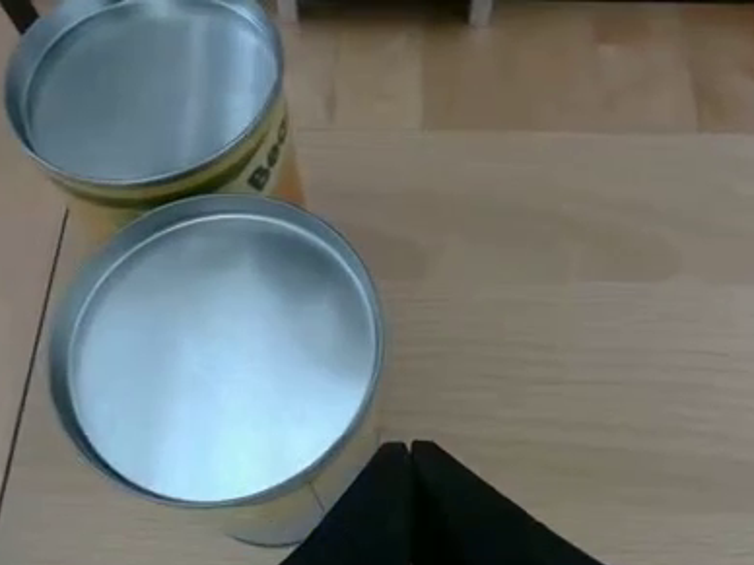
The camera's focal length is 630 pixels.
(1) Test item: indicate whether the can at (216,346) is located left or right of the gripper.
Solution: Confirmed: left.
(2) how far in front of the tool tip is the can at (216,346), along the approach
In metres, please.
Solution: Something like 0.021 m.
